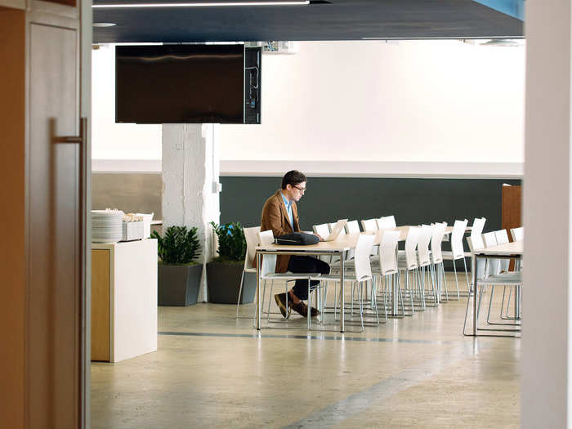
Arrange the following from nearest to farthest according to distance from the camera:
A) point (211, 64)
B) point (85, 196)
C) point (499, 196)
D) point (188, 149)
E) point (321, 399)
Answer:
point (85, 196)
point (321, 399)
point (211, 64)
point (188, 149)
point (499, 196)

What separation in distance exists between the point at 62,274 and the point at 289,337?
21.3 ft

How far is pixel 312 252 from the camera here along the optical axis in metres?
13.4

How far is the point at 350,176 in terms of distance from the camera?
78.6 feet

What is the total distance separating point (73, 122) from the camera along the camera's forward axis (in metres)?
6.64

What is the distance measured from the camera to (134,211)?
2268 cm

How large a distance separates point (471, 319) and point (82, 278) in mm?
8749

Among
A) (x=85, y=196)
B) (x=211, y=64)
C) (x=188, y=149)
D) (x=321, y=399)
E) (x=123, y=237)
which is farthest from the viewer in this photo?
(x=188, y=149)

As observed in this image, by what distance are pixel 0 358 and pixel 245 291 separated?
10005 millimetres

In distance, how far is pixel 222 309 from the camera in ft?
52.1

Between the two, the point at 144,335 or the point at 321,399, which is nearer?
the point at 321,399

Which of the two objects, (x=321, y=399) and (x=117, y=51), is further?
(x=117, y=51)

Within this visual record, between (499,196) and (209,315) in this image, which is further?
(499,196)

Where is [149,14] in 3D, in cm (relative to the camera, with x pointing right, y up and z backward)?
(-114, 167, -1199)

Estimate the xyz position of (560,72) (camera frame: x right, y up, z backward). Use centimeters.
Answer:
(113, 58, -589)

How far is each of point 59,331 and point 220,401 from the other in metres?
2.79

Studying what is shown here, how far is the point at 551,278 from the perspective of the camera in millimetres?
5941

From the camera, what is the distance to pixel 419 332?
13518mm

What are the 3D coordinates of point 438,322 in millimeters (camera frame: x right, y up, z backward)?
(1547, -1095, -14588)

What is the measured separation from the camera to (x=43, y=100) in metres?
6.44

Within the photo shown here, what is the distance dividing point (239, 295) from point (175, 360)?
4166mm

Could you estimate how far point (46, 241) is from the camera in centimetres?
652

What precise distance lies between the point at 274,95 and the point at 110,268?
14558mm
